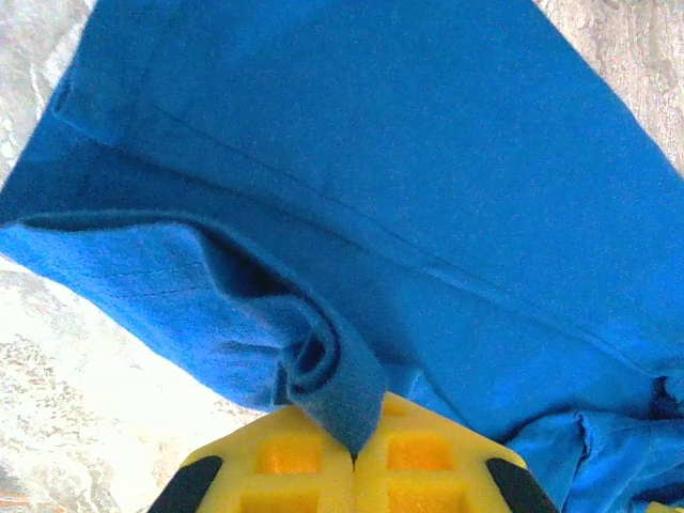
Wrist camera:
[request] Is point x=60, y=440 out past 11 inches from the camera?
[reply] No
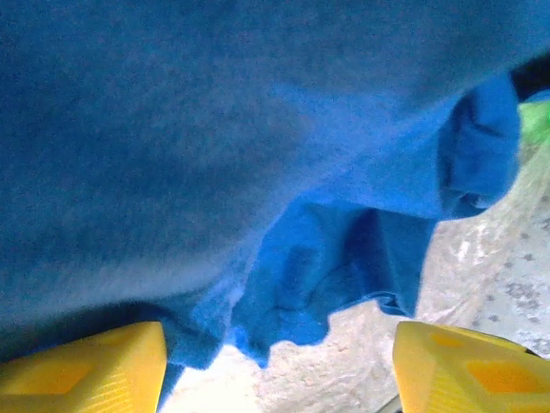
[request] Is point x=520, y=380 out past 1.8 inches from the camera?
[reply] Yes
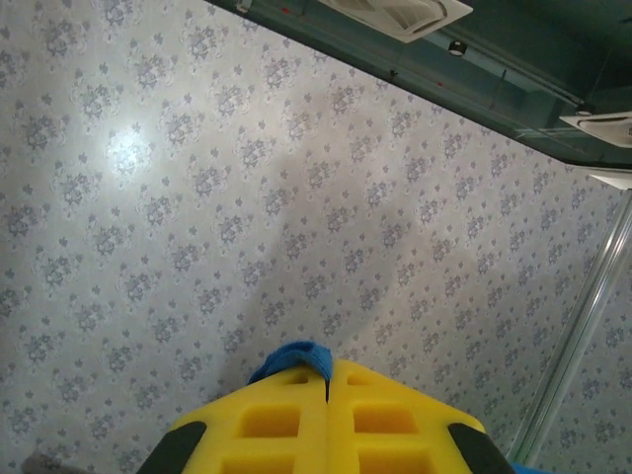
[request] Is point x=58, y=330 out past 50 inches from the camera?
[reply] No
